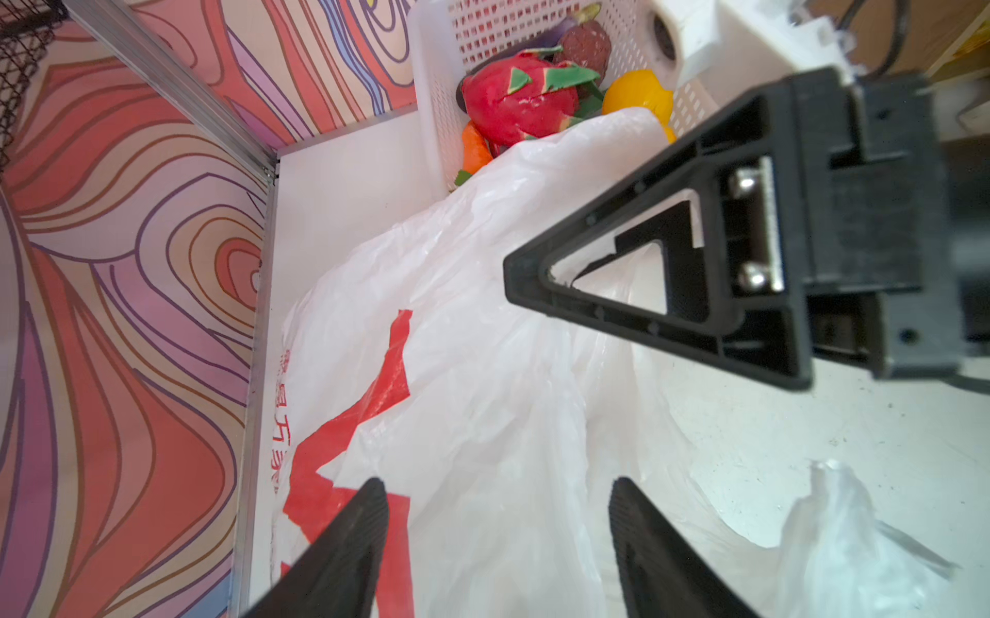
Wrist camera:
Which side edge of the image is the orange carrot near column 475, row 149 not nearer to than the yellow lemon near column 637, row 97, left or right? right
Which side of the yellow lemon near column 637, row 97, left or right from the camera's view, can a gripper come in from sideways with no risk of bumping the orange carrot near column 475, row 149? right
